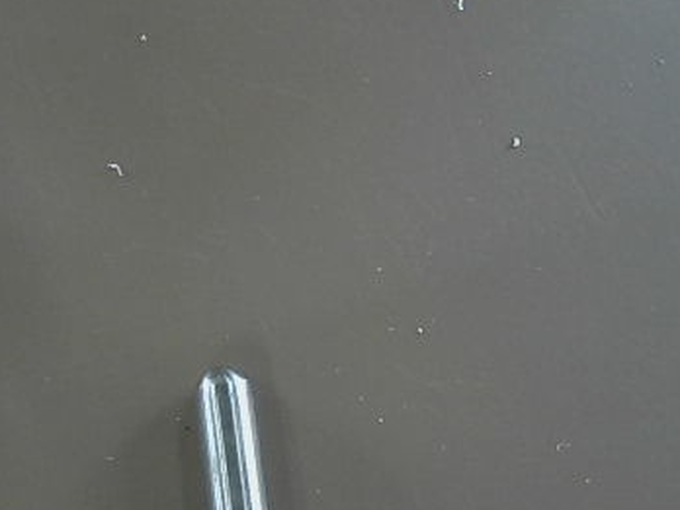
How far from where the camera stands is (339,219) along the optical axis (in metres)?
0.396

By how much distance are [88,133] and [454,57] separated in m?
0.169

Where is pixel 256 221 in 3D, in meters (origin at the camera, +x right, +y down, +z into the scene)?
(-0.036, -0.014, 0.392)

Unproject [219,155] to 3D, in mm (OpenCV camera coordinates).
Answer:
(-53, -44, 398)

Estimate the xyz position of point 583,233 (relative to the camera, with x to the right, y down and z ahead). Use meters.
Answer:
(0.106, -0.009, 0.407)

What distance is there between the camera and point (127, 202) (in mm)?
388

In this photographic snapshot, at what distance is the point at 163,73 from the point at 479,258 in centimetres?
16.3

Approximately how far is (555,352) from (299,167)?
135 mm

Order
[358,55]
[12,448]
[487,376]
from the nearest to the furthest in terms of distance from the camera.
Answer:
1. [12,448]
2. [487,376]
3. [358,55]

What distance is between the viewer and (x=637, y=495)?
381mm

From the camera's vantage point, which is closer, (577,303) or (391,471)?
(391,471)

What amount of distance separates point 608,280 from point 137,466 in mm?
215

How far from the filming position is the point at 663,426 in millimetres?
389

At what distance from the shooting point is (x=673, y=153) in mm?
420

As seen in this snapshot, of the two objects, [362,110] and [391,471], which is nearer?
[391,471]

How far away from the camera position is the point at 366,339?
1.263ft

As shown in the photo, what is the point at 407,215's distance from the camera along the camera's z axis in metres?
0.400

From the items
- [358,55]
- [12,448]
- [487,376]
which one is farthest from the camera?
[358,55]

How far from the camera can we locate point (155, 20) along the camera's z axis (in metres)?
0.410

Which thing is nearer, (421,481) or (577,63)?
(421,481)

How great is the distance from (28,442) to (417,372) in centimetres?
16.2

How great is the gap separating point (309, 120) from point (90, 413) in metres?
0.158

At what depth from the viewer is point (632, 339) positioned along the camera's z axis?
39.7cm
